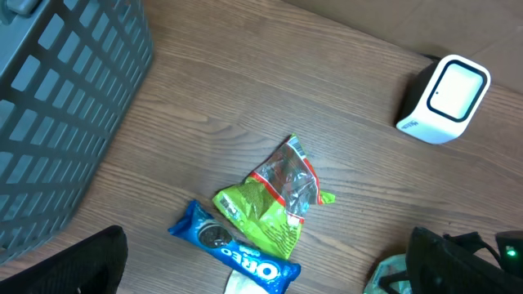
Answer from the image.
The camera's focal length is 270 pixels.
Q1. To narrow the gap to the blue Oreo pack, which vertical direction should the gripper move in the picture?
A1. Down.

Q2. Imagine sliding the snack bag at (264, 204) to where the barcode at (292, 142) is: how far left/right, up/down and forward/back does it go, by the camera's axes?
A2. 4.5 cm right, 9.1 cm up and 2.6 cm forward.

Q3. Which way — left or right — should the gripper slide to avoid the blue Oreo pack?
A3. Left.

